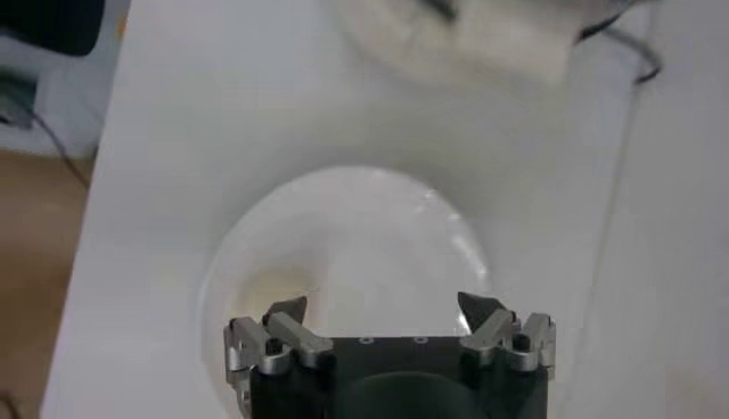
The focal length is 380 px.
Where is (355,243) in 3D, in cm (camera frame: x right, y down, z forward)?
(-1.2, 2.9, 40.6)

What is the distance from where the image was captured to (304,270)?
0.394 m

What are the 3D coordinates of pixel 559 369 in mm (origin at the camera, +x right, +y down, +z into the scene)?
(252, 201, 488)

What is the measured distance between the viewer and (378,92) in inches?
16.10

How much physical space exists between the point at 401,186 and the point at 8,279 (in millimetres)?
1083

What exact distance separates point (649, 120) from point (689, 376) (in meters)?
0.377

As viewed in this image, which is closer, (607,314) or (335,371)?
(335,371)

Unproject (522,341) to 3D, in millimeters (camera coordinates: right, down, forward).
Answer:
(66, 53, 160)

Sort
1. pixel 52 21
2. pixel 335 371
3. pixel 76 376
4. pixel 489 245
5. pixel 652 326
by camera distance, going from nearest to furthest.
pixel 335 371 < pixel 76 376 < pixel 489 245 < pixel 652 326 < pixel 52 21

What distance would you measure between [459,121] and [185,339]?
37.6 cm

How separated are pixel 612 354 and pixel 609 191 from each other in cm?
22.2

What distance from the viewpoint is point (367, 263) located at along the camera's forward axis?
1.348 ft

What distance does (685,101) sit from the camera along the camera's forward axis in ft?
1.673

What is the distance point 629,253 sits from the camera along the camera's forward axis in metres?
0.504

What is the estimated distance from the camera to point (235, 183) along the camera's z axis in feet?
1.238

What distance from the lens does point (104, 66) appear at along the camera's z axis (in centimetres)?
77.7

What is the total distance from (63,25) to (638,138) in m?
1.030

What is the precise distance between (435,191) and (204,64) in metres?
0.275

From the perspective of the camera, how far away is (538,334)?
0.163m

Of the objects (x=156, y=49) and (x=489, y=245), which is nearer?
(x=156, y=49)

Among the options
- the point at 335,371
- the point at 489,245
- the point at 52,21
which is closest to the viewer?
the point at 335,371

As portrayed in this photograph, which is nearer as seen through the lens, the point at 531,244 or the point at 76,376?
the point at 76,376

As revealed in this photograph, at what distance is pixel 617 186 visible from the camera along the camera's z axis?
494mm
